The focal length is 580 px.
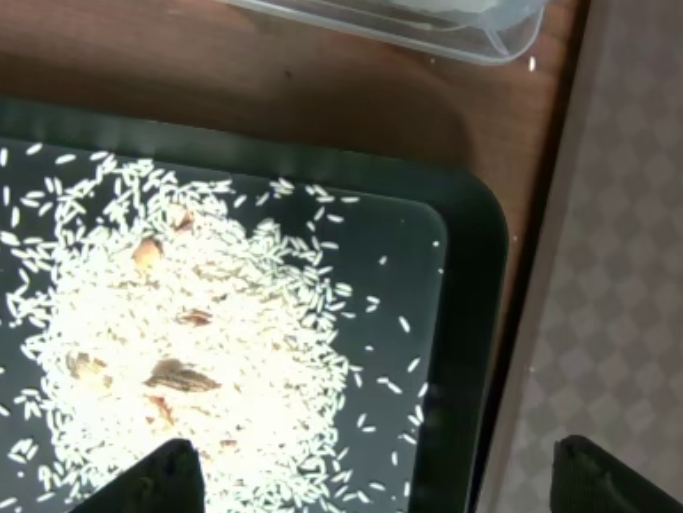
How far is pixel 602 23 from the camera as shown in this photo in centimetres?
23.3

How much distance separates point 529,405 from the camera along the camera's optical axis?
238 millimetres

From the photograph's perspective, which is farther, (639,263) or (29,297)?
(639,263)

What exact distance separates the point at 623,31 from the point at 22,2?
0.236 meters

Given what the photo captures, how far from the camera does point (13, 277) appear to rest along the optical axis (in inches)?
8.59

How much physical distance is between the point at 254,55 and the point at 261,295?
0.304 ft

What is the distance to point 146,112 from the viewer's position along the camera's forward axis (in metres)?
0.224

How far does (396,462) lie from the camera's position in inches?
9.22

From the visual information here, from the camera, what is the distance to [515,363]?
23.6 centimetres

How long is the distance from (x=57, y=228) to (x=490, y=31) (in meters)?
0.183

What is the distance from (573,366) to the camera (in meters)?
0.239

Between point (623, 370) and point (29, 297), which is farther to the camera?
point (623, 370)

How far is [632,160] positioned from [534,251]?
2.25 inches

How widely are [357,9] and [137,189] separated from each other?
109 mm

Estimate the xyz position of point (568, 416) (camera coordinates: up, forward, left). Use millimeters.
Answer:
(-68, 239, -97)

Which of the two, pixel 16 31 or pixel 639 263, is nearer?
pixel 16 31

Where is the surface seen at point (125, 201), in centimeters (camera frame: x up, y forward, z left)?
(2.1, 22.1, 8.1)

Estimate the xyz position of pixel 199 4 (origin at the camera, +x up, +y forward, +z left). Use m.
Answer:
(0.096, 0.224, 0.054)

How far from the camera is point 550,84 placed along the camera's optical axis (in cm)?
23.6

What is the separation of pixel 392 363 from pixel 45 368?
0.434 ft

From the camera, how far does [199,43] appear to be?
0.736ft
